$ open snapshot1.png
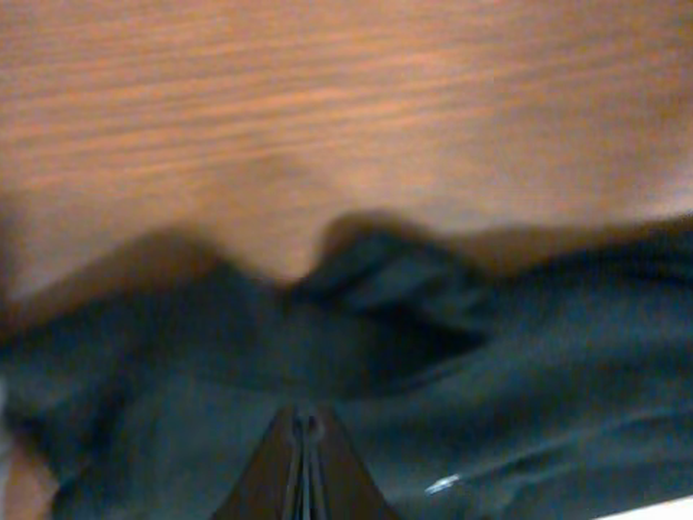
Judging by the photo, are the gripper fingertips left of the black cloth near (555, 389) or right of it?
left
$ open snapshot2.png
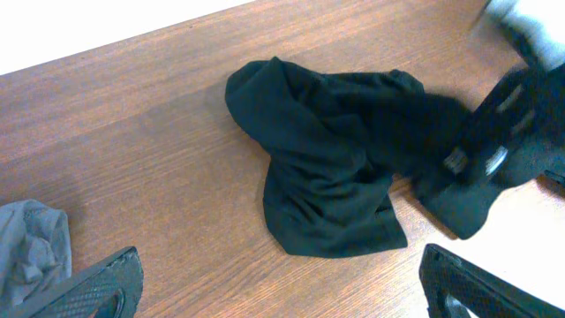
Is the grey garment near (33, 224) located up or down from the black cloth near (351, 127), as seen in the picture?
down
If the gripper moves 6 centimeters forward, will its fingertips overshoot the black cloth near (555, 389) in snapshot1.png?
no
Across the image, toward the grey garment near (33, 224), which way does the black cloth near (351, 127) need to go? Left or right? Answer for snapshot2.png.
left
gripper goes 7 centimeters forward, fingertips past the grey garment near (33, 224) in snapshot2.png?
no
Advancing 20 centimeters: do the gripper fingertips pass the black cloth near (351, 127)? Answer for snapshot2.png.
no
